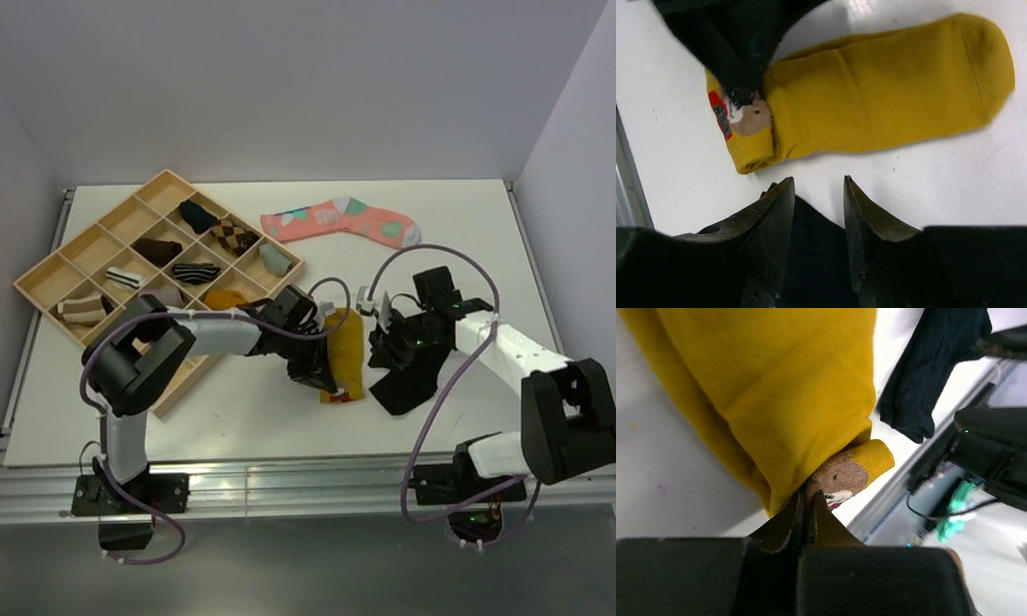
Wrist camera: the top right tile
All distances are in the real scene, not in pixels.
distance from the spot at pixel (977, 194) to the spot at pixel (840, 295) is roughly 5.1 in
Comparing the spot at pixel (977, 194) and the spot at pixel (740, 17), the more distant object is the spot at pixel (977, 194).
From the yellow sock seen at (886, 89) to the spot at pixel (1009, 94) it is 3.5 in.
